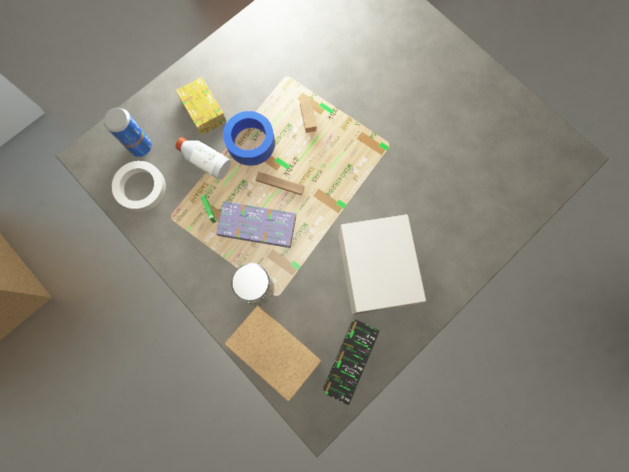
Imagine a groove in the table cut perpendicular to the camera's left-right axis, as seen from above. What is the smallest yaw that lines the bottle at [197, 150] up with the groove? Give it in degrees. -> About 60 deg
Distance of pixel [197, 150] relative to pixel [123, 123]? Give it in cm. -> About 15.3 centimetres
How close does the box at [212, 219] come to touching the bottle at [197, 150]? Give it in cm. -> About 4.7 centimetres
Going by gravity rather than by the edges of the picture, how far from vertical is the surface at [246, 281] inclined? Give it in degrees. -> About 90 deg
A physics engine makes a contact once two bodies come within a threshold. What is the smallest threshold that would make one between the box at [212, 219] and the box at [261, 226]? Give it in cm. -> About 1.0 centimetres
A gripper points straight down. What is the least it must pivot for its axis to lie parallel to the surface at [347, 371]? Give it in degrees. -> About 90 deg
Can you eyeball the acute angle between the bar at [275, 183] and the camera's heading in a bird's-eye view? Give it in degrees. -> About 74 deg
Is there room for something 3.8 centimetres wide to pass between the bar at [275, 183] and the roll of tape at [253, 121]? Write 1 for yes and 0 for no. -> 0
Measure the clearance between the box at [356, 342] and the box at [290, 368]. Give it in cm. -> About 2.7 centimetres
